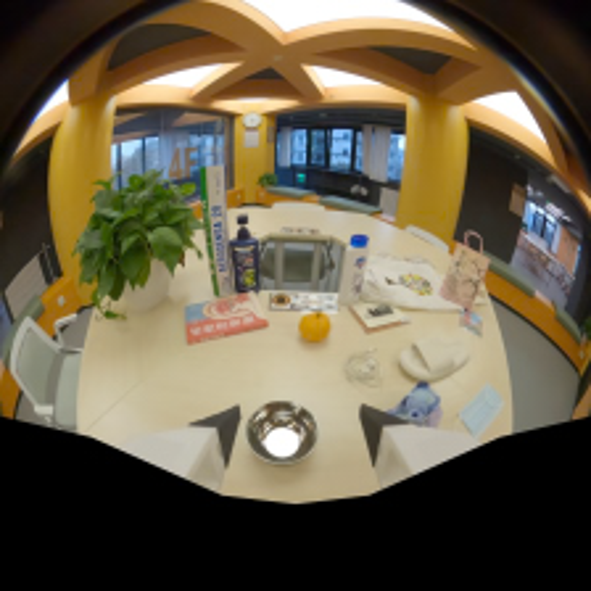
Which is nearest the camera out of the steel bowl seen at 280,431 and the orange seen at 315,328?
Closer: the steel bowl
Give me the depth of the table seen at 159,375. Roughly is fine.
Estimated at 0.42m.
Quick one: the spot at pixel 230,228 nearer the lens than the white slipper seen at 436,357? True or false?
false
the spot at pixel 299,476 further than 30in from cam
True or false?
false
